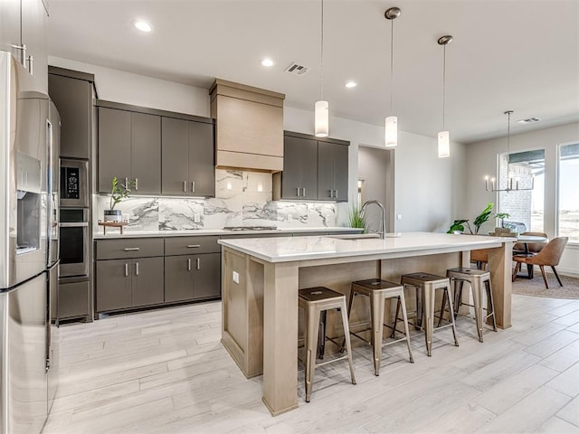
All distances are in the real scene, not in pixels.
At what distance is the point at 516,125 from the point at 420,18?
476 centimetres

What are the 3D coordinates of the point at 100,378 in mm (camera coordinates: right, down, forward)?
(-1356, 1161, 2072)

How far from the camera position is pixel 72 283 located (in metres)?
3.02

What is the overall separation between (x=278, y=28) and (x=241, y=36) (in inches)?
16.4

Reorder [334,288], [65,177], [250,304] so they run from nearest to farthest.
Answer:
1. [250,304]
2. [334,288]
3. [65,177]

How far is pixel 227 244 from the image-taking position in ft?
7.71

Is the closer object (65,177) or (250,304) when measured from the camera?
(250,304)

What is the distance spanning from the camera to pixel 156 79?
3.97 meters

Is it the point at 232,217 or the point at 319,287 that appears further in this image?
the point at 232,217

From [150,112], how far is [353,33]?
2568 mm

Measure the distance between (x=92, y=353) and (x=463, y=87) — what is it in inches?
214

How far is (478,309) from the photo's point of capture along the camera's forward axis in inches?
105

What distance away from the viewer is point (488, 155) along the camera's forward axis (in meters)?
7.18

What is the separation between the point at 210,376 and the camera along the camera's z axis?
210cm

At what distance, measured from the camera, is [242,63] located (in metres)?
3.53

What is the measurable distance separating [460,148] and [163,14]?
747cm

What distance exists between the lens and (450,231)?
6727 mm

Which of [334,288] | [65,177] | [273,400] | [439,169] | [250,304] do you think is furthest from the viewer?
[439,169]

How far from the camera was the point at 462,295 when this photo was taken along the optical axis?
11.2ft

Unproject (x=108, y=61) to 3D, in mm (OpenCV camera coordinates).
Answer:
(-2208, -1888, 3508)

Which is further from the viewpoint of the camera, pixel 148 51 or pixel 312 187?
pixel 312 187

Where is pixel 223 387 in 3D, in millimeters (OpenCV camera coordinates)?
(-455, 1167, 1973)

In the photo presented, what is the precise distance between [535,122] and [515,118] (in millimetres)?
579
